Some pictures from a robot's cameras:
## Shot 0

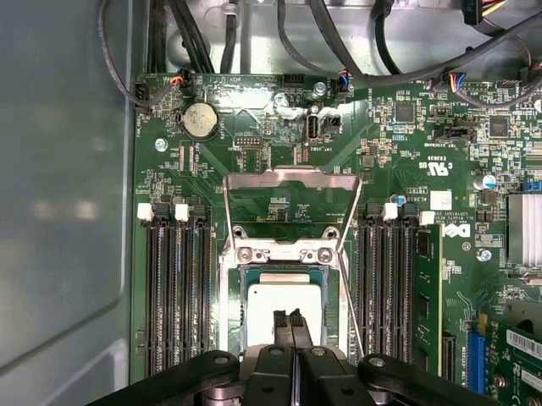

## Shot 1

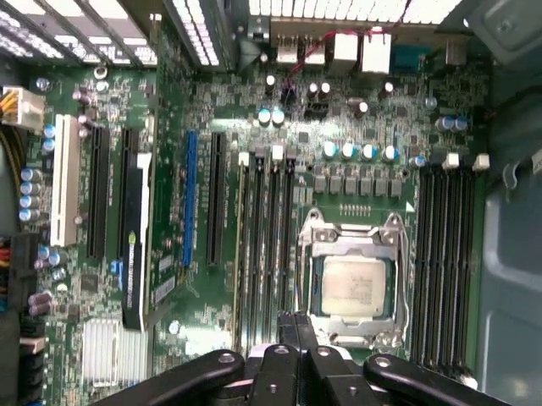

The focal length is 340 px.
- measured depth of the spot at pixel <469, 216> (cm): 22.9
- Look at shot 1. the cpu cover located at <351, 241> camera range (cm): 22.8
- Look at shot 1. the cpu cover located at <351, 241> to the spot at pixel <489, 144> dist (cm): 11.9
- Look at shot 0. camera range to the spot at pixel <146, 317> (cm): 19.1
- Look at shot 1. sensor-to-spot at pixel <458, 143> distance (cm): 23.2
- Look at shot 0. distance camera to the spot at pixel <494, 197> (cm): 19.7
